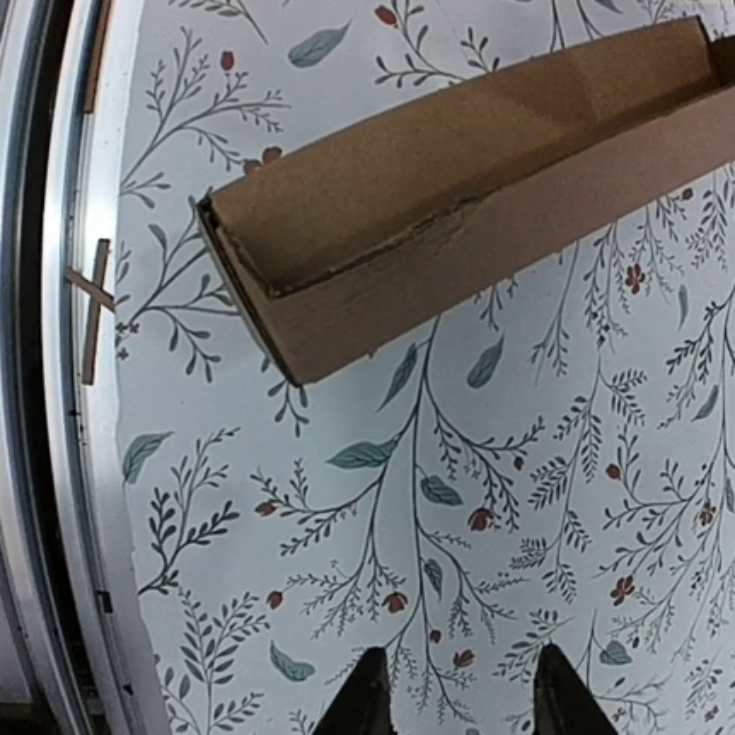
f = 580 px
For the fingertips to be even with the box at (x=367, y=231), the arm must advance 0.08 m.
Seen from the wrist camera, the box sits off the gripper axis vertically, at 0.06 m up.
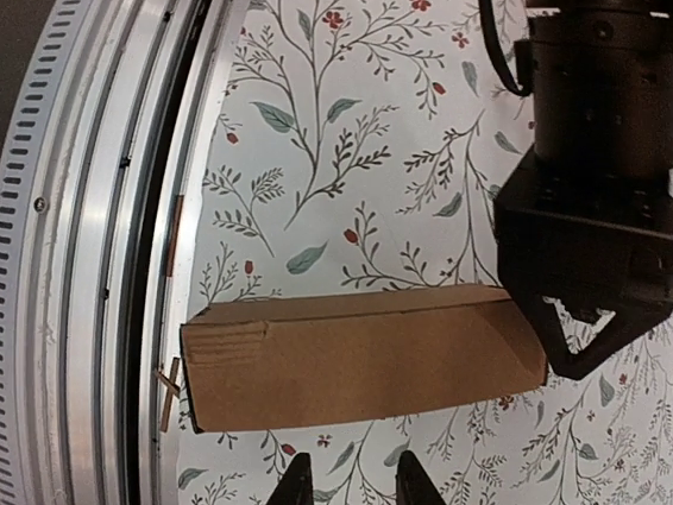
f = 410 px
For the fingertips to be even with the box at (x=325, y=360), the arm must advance 0.07 m.
